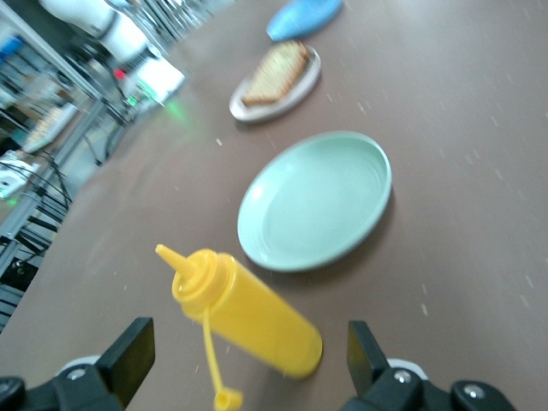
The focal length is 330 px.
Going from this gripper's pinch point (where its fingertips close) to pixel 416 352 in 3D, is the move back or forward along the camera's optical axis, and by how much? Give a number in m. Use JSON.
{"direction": "forward", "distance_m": 0.091}

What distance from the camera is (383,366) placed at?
0.112 metres

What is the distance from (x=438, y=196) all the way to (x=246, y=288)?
22.1 centimetres

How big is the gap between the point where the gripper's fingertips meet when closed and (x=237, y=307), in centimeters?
5.2

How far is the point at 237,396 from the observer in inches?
6.61

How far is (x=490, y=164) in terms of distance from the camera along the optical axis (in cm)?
31.9

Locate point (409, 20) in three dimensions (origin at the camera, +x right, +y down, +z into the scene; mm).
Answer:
(229, -321, 564)

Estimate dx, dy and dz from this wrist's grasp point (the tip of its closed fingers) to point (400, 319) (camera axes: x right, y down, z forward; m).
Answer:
(0.115, 0.035, 0.113)

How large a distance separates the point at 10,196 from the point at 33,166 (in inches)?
6.38

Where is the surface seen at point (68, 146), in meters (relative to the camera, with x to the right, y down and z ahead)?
(-1.015, -0.295, 1.608)

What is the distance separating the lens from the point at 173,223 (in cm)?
56.7

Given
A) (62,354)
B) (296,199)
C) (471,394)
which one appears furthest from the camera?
(62,354)

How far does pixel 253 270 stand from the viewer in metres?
0.401

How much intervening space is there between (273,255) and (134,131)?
827mm

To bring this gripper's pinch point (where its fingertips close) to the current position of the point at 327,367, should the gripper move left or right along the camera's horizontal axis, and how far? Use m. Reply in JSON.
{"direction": "right", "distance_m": 0.055}

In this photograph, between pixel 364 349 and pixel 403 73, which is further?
pixel 403 73

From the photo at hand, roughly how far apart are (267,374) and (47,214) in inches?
59.88

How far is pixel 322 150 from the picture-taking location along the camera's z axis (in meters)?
0.445

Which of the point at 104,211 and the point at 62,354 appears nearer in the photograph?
the point at 62,354

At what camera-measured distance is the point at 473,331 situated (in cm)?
24.4

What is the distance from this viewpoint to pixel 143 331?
0.137 metres

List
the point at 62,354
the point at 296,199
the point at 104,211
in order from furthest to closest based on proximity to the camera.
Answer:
the point at 104,211 → the point at 62,354 → the point at 296,199

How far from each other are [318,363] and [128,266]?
39.2 cm

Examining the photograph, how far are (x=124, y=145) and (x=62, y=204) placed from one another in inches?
29.22

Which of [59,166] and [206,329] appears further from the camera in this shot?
[59,166]

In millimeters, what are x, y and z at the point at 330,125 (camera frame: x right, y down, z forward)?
(82, -123, 499)

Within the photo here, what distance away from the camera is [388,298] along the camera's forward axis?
29.2 cm
